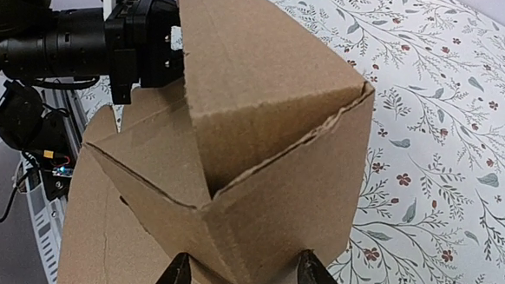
Euclidean distance, fingertips → the box located at (265, 105)? (in meters) Leave out the unit.
=> 0.059
